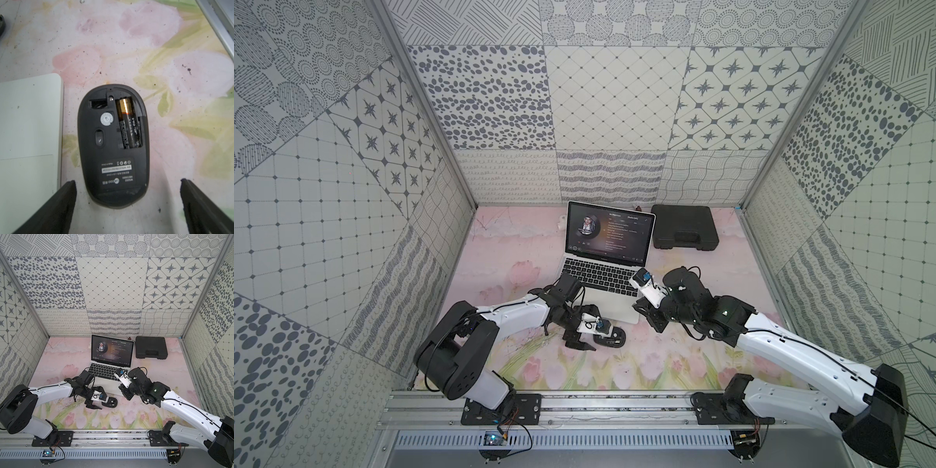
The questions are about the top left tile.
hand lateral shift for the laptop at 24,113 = left: 4.5 inches
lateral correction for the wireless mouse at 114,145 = left
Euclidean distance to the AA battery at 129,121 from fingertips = 1.8 inches
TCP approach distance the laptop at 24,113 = 2.6 inches
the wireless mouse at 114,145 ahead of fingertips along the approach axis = 0.8 inches
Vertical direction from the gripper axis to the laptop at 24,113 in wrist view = up
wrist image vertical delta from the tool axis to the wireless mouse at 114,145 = up: 0.8 inches
